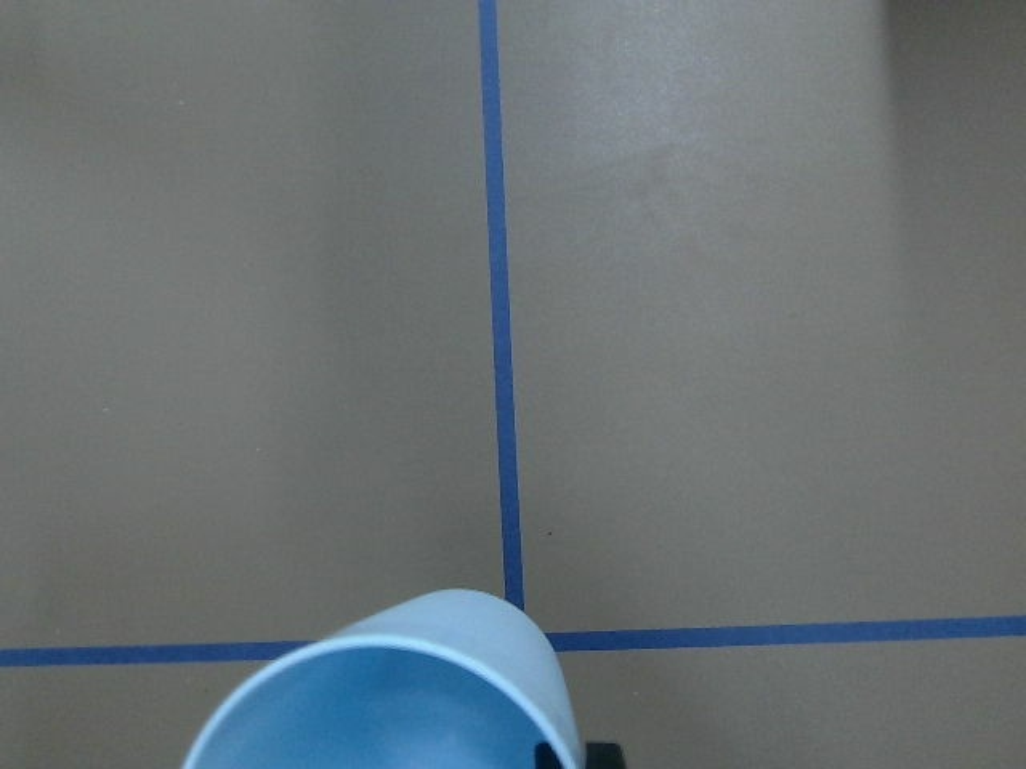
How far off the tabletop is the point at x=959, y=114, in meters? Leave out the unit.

0.000

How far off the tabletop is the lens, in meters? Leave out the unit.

0.404

